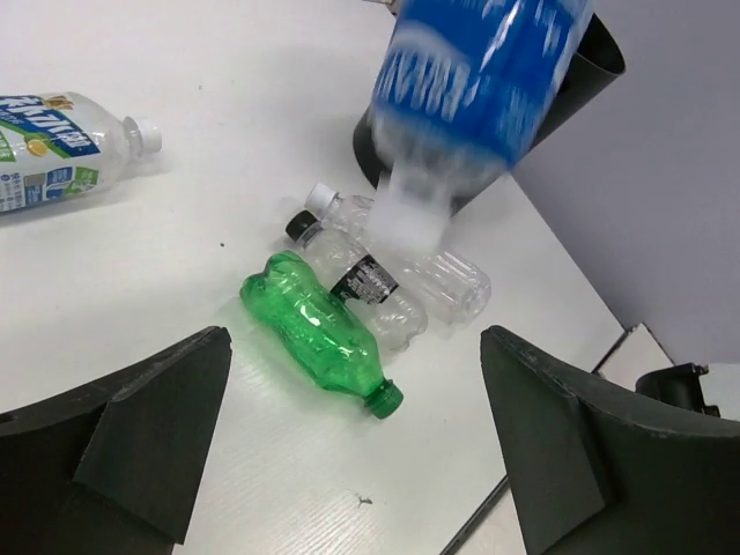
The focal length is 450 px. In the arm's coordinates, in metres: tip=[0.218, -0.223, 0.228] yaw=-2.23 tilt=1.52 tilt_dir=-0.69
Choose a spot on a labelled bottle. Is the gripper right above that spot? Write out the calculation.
Labelled bottle: at (391, 312)
Going straight down, the gripper lands at: (203, 472)
Error right in the image ~ 0.126 m
Error up in the image ~ 0.139 m
Image right, in the arm's axes = (cos(yaw), sin(yaw)) = (cos(-2.23), sin(-2.23)) = (-0.612, -0.790)
Image up, in the arm's axes = (-sin(yaw), cos(yaw)) = (0.790, -0.612)
Move = error right * image right + error up * image up = 0.126 * (-0.612, -0.790) + 0.139 * (0.790, -0.612) = (0.033, -0.185) m
Goal = tip + move = (0.218, -0.223) + (0.033, -0.185) = (0.251, -0.408) m
Length of the move = sqrt(0.033**2 + (-0.185)**2) = 0.188 m
Lined up (within 0.02 m)? 0.188 >= 0.02, so no
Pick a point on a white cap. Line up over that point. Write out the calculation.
White cap: at (322, 195)
Going straight down, the gripper lands at: (203, 472)
Error right in the image ~ 0.052 m
Error up in the image ~ 0.251 m
Image right, in the arm's axes = (cos(yaw), sin(yaw)) = (cos(-2.23), sin(-2.23)) = (-0.612, -0.790)
Image up, in the arm's axes = (-sin(yaw), cos(yaw)) = (0.790, -0.612)
Move = error right * image right + error up * image up = 0.052 * (-0.612, -0.790) + 0.251 * (0.790, -0.612) = (0.166, -0.195) m
Goal = tip + move = (0.218, -0.223) + (0.166, -0.195) = (0.384, -0.418) m
Length of the move = sqrt(0.166**2 + (-0.195)**2) = 0.256 m
Lined up before the move (within 0.02 m)? 0.256 >= 0.02, so no
